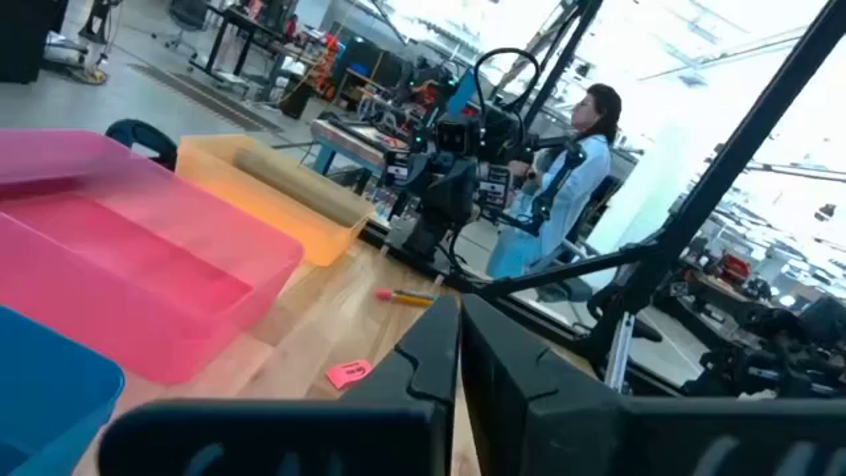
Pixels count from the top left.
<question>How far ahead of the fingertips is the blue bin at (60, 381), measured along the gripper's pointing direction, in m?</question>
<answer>0.078 m</answer>
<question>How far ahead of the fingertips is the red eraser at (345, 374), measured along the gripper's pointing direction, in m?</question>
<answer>0.235 m</answer>
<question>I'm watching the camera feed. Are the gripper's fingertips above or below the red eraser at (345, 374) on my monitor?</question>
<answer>above</answer>
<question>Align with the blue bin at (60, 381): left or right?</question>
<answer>left</answer>
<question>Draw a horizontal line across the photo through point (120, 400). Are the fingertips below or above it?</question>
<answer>above</answer>
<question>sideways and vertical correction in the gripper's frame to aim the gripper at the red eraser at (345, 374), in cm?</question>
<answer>left 8.6 cm; down 19.7 cm</answer>
